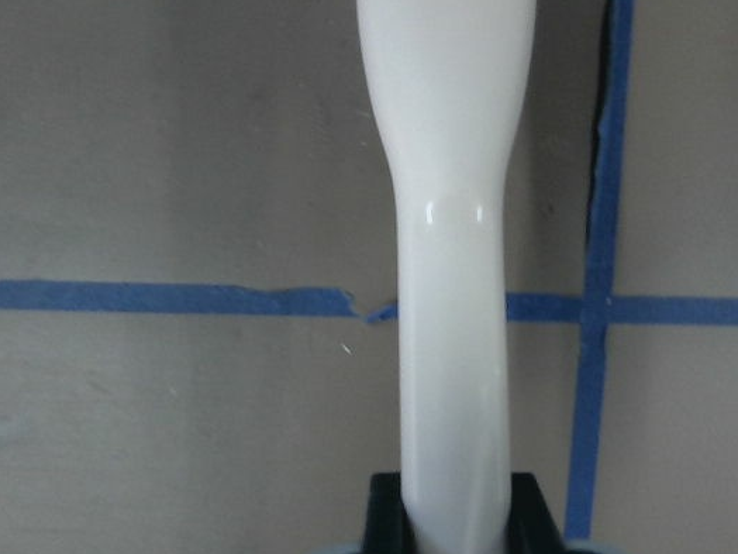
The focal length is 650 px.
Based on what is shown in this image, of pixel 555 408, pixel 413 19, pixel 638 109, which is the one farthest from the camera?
pixel 555 408

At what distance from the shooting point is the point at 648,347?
0.221 meters

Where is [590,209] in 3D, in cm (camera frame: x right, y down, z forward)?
(7.3, -2.2, 21.0)

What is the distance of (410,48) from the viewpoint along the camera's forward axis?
0.124m

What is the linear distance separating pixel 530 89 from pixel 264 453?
0.499 ft

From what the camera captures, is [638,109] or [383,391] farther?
[383,391]

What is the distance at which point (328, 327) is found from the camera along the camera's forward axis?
22.3cm

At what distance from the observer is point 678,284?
0.216 m

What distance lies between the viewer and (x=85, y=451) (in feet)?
0.764

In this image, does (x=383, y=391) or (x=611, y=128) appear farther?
(x=383, y=391)

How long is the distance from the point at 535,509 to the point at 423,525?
26 mm

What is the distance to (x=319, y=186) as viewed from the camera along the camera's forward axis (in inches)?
8.41

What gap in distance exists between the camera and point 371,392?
0.227 meters

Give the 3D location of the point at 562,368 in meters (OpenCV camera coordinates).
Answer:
(0.067, 0.032, 0.223)

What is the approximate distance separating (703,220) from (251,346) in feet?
0.519

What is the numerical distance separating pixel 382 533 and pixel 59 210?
6.02 inches

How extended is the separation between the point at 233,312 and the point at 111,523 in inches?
3.55

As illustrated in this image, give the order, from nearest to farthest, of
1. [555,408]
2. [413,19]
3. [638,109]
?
[413,19] < [638,109] < [555,408]

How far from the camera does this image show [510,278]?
0.710 ft

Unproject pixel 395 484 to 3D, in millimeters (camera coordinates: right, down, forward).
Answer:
(6, 49, 154)

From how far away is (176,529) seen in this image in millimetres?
238

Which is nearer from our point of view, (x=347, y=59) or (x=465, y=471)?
(x=465, y=471)

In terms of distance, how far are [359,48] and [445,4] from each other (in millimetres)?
86
